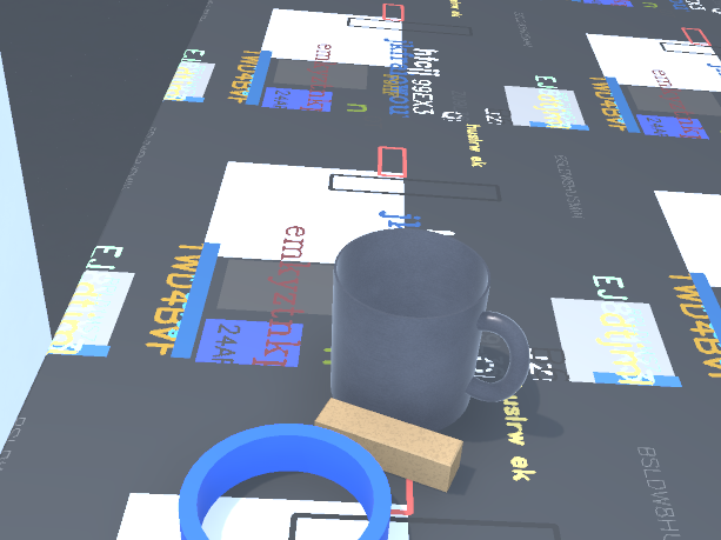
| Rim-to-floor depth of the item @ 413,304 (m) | 0.07 m |
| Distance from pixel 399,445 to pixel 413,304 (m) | 0.10 m |
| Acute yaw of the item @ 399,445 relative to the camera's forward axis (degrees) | 69° |
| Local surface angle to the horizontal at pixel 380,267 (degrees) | 89° |
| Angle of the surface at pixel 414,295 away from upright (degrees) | 1° |
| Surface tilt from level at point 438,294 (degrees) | 89° |
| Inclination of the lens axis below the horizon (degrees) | 35° |
